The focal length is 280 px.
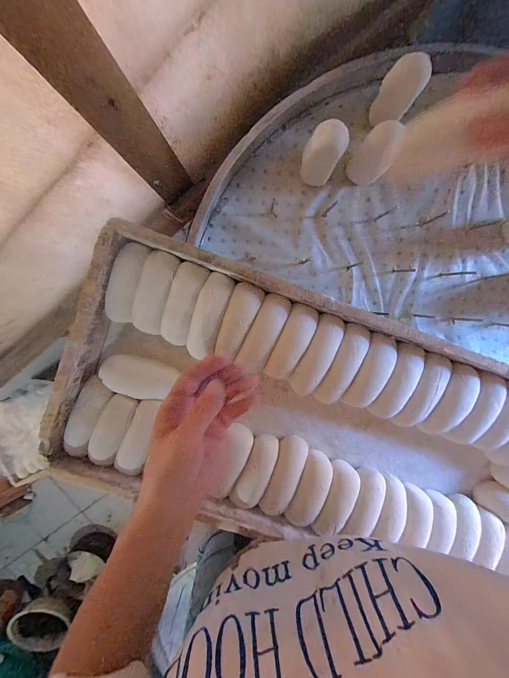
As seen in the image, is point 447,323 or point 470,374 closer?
point 470,374

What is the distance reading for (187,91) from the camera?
346 millimetres

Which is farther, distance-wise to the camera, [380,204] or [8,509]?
[8,509]

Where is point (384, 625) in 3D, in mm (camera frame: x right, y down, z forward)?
(89, 195, 185)

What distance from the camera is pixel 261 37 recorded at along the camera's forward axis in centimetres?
36.4

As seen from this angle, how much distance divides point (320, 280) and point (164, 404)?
29.2 cm

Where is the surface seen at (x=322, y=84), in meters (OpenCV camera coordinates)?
(0.092, -0.342, 0.377)

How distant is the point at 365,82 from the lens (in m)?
0.376

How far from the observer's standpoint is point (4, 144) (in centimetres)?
25.7

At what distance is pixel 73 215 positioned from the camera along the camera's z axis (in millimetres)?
370

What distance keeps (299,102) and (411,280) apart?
0.301 m

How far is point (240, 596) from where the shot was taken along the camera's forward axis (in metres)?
0.240

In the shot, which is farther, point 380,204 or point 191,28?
point 380,204

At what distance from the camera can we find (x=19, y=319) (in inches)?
18.02

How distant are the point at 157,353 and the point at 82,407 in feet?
0.339

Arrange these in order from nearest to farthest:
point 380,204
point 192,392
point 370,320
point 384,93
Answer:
1. point 192,392
2. point 370,320
3. point 384,93
4. point 380,204

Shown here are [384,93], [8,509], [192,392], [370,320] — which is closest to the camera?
[192,392]

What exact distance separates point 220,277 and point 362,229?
0.814 ft

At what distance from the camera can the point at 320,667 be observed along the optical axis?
18.8 centimetres

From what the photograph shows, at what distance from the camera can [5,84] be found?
0.226m

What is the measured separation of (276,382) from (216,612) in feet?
0.748

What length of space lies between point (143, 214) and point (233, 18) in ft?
0.840

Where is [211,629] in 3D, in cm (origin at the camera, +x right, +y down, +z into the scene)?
(-3.4, 23.1, 21.6)
